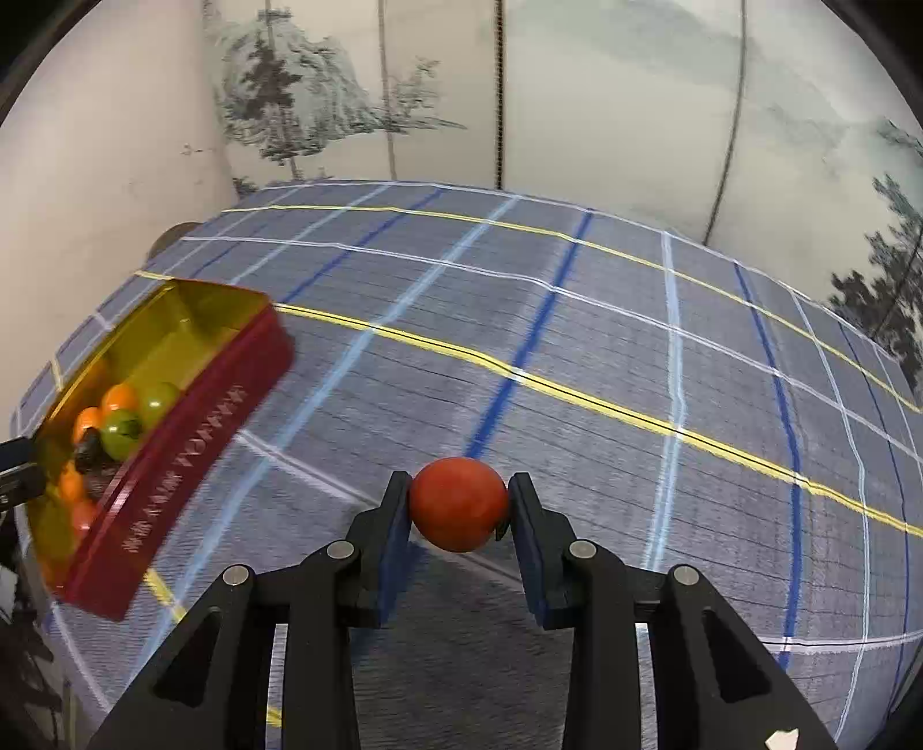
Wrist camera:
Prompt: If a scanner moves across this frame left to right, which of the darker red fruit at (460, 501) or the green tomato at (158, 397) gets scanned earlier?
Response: the green tomato

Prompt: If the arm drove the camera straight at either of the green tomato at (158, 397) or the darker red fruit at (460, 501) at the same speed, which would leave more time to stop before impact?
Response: the green tomato

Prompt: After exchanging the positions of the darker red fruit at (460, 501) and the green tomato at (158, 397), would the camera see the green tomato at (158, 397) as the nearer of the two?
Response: yes

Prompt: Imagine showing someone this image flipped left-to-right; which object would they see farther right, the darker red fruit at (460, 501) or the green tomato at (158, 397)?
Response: the green tomato

